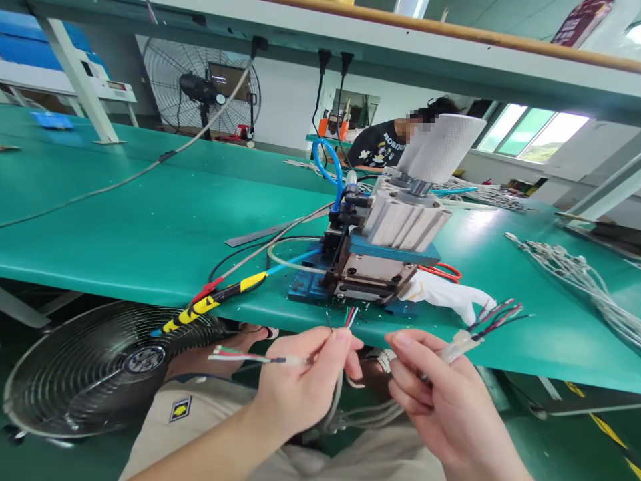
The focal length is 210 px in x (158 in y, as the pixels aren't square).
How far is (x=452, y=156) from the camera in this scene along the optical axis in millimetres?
135

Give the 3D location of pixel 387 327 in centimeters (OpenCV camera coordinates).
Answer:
(8.9, 15.2, 27.2)

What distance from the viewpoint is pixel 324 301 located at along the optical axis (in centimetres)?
28.6

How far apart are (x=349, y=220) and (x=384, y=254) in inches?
2.01

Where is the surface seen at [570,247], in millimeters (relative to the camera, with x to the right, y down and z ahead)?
(961, 34, 747)

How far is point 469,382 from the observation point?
0.514ft

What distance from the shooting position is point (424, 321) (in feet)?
0.911

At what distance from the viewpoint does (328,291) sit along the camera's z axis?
0.266 meters

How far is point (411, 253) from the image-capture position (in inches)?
7.00

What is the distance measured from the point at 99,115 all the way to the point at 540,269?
4.783 feet

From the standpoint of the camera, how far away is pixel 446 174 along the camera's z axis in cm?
14.5

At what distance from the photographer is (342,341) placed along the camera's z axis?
183 millimetres

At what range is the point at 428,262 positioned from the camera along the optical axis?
17.9 centimetres

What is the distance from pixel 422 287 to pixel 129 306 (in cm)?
74.7

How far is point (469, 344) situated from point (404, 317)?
110mm

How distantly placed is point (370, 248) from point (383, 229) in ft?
0.082

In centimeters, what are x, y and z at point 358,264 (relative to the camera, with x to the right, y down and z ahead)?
(4.1, 3.4, 21.8)
